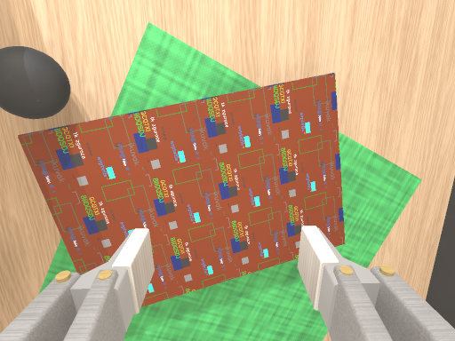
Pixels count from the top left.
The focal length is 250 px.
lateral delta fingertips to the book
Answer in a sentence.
Measured left/right from the fingertips, the book sits 21 mm to the left.
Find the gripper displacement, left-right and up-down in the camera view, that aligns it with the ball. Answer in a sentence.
Lining the jaws up with the ball requires a translation of 109 mm to the left and 78 mm up.
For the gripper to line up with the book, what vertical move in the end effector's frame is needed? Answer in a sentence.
Relative to where the jaws point in the wrist view, the book is 5 mm up.
